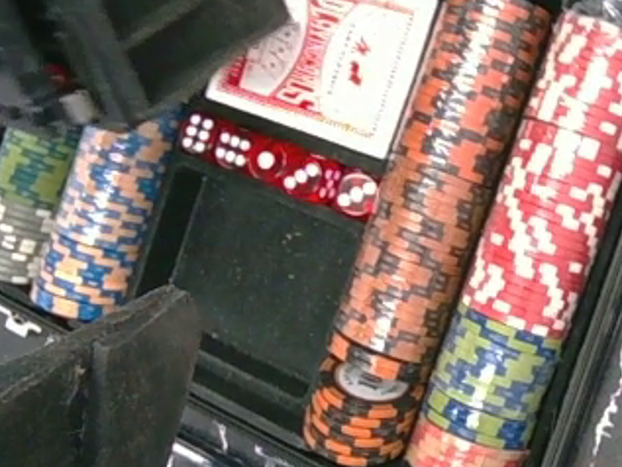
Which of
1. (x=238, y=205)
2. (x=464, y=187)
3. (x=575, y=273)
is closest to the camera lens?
(x=575, y=273)

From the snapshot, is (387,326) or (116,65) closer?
(116,65)

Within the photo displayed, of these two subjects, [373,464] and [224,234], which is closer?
[373,464]

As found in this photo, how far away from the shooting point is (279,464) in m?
0.337

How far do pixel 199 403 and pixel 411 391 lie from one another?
8.9 centimetres

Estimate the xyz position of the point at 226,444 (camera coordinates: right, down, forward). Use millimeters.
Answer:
(-35, 92, 389)

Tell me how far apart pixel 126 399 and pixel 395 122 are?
0.217 meters

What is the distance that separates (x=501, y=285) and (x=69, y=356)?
0.611ft

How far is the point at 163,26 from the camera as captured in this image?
0.914ft

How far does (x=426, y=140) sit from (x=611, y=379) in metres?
0.111

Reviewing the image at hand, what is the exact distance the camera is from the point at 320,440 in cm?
31.2

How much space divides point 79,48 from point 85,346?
0.155 m

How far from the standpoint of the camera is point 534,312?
0.896 ft

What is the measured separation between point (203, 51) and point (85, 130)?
0.106m

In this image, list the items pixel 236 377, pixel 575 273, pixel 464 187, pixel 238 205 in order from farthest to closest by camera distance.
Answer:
pixel 238 205
pixel 236 377
pixel 464 187
pixel 575 273

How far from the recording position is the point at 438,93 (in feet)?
0.962

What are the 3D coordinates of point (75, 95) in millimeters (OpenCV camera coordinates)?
(-67, -41, 265)

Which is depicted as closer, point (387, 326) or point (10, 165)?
point (387, 326)

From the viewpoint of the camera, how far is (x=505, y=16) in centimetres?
28.5

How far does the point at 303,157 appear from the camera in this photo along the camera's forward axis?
345 mm

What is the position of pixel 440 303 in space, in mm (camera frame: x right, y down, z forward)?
(47, 25, 301)

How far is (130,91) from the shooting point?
26.5cm

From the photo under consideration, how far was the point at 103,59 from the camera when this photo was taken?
0.840 ft
